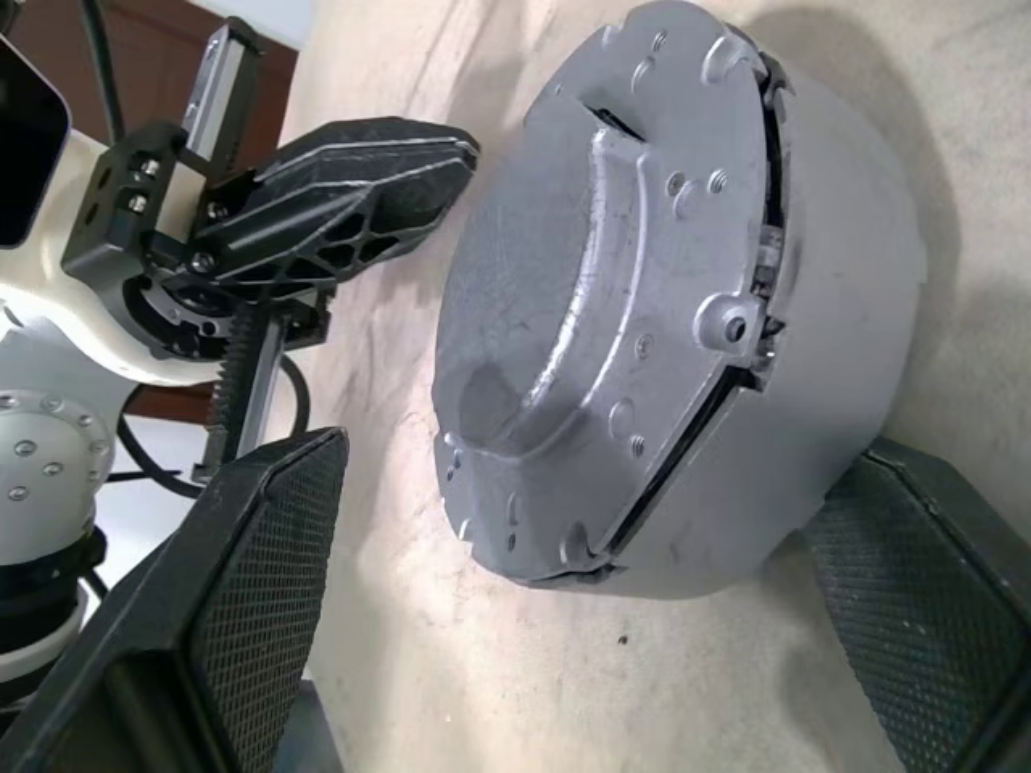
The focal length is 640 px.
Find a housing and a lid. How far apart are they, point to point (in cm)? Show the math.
Housing: at (804, 437), depth ≈ 7.9 cm
Lid: at (611, 305), depth ≈ 8.3 cm
Gap in the image plane ≈ 2.9 cm
Depth gap = 8.3 - 7.9 = 0.4 cm
Total distance = sqrt(gap in the image plane^2 + depth gap^2) = sqrt(2.9^2 + 0.4^2) = 2.9 cm
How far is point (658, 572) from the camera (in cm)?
8.4
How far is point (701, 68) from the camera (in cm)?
8.5
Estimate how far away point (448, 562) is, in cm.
19.3
